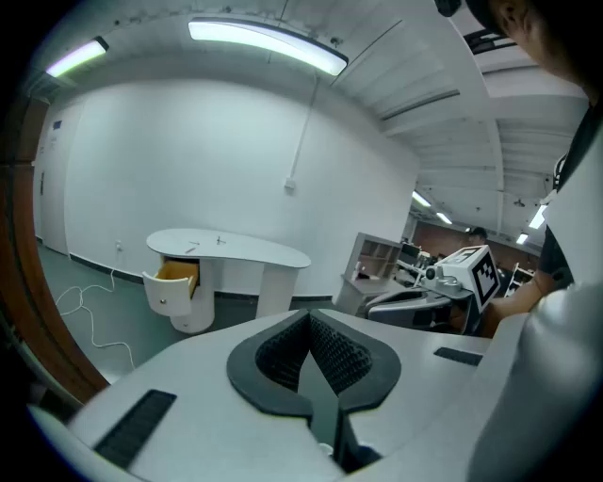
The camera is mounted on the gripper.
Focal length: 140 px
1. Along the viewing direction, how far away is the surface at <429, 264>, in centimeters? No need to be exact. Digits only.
311
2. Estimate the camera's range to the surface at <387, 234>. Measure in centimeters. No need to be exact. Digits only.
197
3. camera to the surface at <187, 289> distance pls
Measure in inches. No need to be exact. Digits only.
23
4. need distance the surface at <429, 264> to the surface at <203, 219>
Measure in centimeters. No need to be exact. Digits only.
482
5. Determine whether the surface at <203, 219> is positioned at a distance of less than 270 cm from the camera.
Yes.
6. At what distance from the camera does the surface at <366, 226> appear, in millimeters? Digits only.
1792
